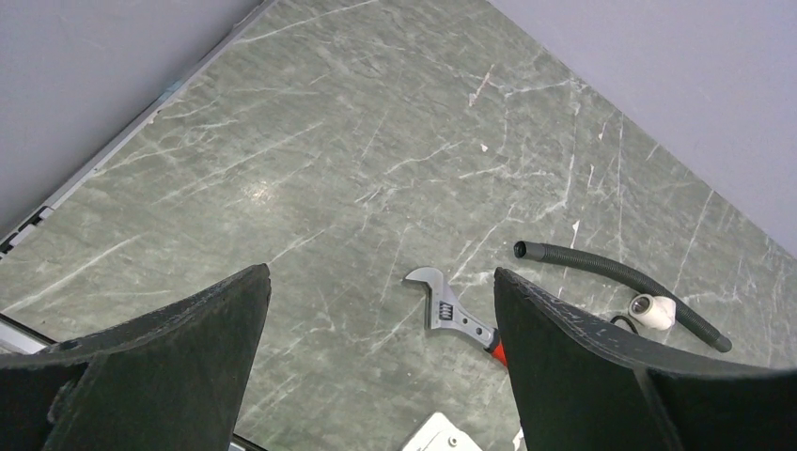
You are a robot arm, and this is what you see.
[request] In the direction the fingers point, how far is the red-handled adjustable wrench at (446, 314) ahead of the jaws in centimetres? Leave out the unit.
[reply] 12.7
[request] Which way should I jog the tool to line it up with the red-handled adjustable wrench at (446, 314), left or right?
[reply] right
